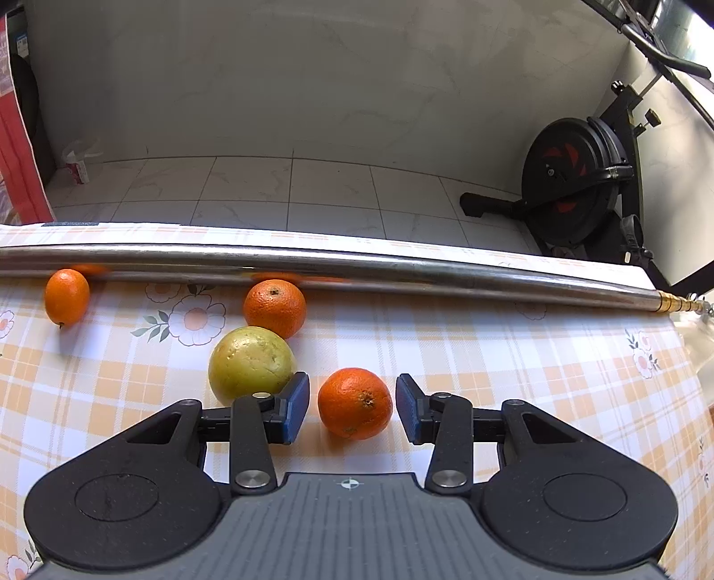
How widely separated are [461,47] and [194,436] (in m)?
1.242

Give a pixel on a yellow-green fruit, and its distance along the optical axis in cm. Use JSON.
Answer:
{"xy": [251, 364], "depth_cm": 15.1}

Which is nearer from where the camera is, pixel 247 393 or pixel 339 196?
pixel 247 393

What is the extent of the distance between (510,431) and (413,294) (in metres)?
0.166

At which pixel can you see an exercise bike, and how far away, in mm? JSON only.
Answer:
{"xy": [576, 179], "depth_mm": 850}

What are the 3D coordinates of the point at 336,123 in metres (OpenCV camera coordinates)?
(-0.051, -0.638, 1.082)

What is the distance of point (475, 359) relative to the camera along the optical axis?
22.3 centimetres

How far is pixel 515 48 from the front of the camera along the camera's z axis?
813 mm

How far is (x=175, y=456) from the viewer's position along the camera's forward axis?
6.2 cm

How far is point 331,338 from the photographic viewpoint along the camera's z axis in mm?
213

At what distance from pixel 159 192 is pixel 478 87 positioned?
118.9cm

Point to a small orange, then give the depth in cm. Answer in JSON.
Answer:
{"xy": [67, 296], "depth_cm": 15.8}

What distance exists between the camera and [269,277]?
0.212 metres

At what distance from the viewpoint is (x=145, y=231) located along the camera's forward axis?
23.4cm

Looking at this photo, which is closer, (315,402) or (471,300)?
(315,402)

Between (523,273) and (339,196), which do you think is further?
(339,196)

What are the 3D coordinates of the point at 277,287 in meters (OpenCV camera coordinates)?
(-0.043, -0.008, 0.192)

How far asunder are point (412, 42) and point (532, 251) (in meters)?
0.877

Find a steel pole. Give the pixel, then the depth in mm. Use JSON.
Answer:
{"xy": [357, 263], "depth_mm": 223}

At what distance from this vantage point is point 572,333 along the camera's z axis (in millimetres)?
256

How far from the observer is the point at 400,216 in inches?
43.32
